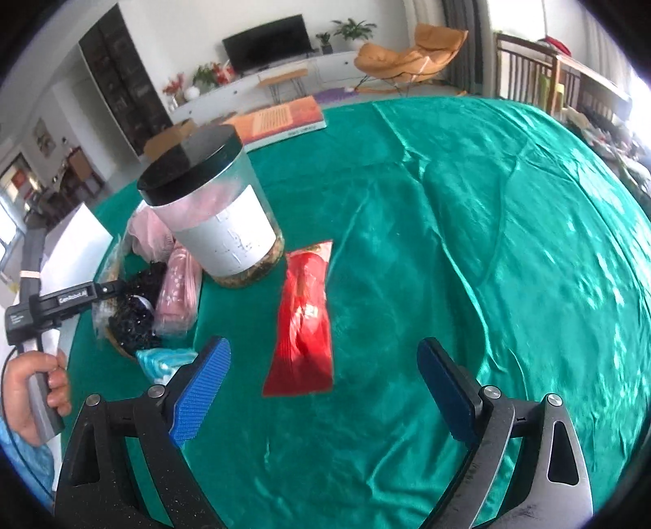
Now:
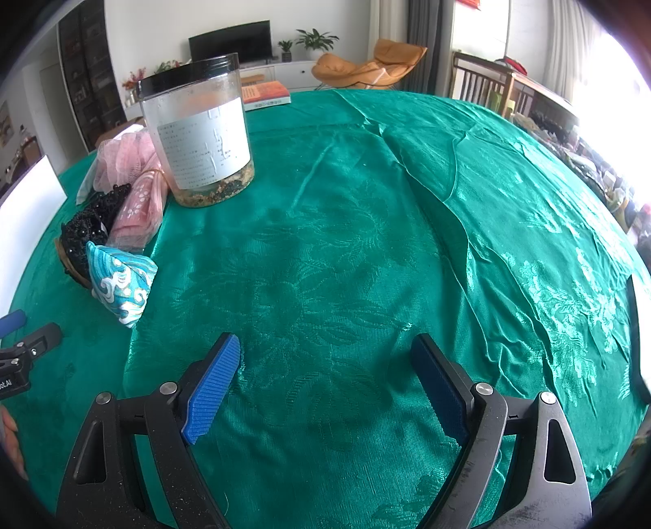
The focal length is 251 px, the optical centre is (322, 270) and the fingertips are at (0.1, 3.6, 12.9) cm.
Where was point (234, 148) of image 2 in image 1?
[254, 239]
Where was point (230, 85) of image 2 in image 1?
[240, 173]
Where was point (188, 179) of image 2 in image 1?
[215, 270]
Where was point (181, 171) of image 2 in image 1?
[207, 264]
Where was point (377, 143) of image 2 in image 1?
[415, 196]
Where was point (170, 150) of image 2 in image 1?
[190, 248]
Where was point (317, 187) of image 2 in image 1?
[344, 272]
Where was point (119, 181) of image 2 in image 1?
[155, 255]
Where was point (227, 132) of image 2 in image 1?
[243, 225]
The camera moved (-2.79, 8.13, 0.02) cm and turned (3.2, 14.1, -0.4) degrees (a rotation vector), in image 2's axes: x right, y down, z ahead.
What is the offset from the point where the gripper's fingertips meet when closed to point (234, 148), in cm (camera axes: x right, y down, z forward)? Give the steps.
In image 1: (254, 239)
Lens distortion: too large to triangulate
Estimated depth ≈ 17.3 cm
Right of the camera ≈ -6.9 cm
Down from the camera ≈ -9.6 cm
Offset = (right, down, depth) − fingertips = (-6.9, -9.6, 17.3) − (0.1, 3.6, 12.9) = (-7.0, -13.2, 4.4) cm
If I closed now, would that point be between the fingertips? no
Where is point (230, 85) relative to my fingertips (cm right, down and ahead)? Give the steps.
In image 1: (240, 173)
Lens distortion: too large to triangulate
Estimated depth ≈ 13.7 cm
Right of the camera ≈ -6.7 cm
Down from the camera ≈ -13.5 cm
Offset = (right, down, depth) − fingertips = (-6.7, -13.5, 13.7) − (0.1, 3.6, 12.9) = (-6.8, -17.1, 0.8) cm
If I closed now, would that point be between the fingertips? no
